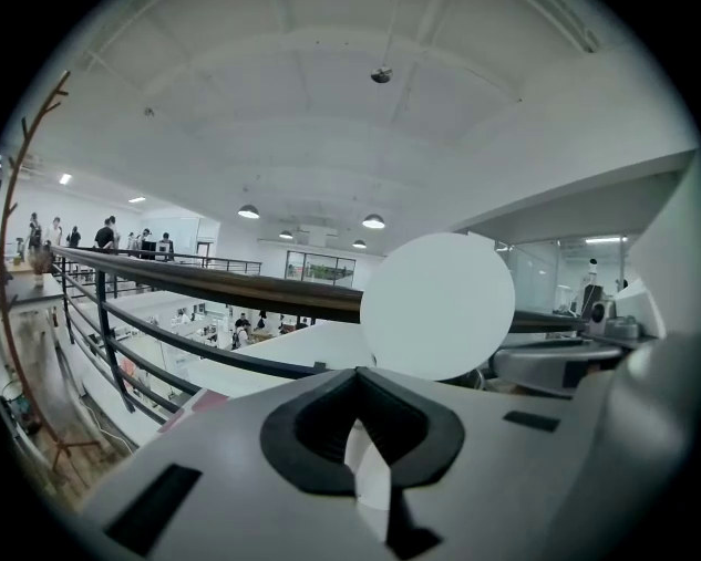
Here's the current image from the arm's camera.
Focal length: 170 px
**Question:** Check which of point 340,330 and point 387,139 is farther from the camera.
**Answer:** point 387,139

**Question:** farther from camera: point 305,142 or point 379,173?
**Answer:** point 379,173

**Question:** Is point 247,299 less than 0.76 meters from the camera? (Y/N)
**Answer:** Y

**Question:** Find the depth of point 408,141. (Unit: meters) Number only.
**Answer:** 2.4

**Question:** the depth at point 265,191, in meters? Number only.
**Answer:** 4.2

